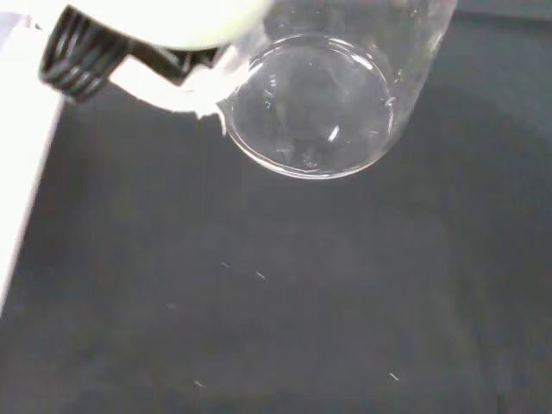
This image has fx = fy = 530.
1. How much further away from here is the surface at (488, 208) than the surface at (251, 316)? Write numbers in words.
seven centimetres
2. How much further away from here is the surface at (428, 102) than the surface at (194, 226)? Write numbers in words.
nine centimetres
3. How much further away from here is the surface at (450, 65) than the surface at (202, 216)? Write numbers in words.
twelve centimetres
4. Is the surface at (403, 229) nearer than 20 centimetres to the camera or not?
no
